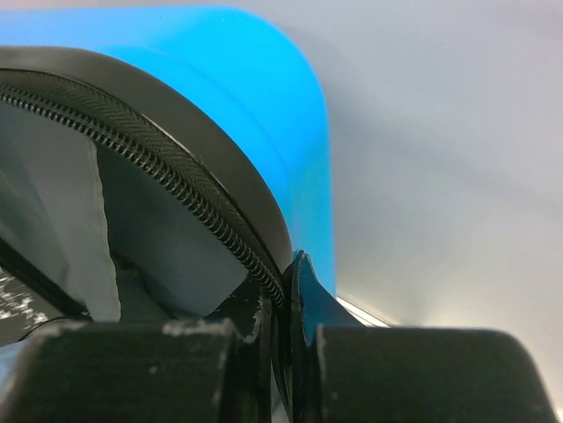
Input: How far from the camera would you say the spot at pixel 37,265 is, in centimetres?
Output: 25 cm
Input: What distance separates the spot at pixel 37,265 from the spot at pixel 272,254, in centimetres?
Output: 24 cm
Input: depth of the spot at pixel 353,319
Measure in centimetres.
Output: 8 cm
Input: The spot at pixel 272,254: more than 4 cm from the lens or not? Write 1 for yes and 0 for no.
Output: 1
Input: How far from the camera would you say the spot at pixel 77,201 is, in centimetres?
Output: 21 cm
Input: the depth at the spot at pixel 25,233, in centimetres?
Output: 24 cm
